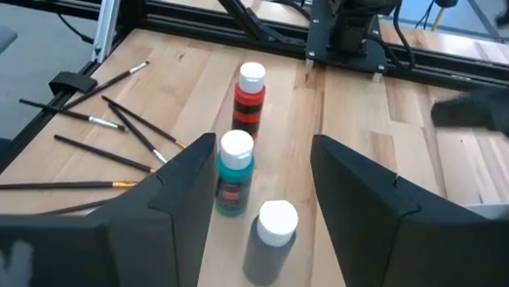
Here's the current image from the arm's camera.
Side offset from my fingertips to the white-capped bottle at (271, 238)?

From here, 0.011 metres right.

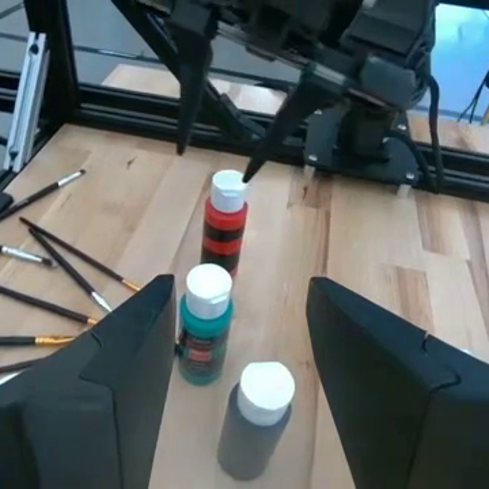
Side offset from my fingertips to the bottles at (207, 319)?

From here, 0.011 metres left.

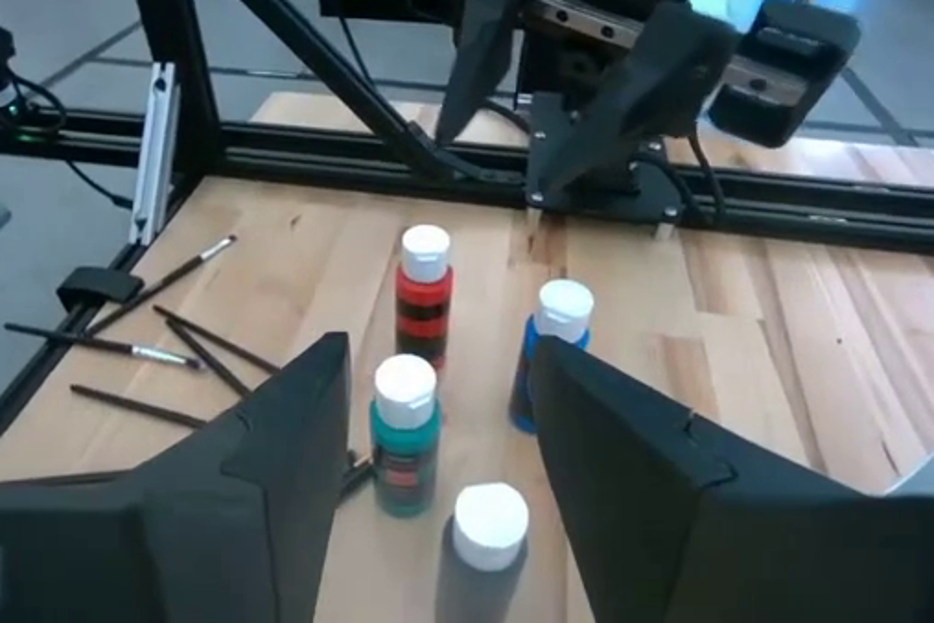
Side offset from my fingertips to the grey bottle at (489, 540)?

From here, 0.023 metres right.

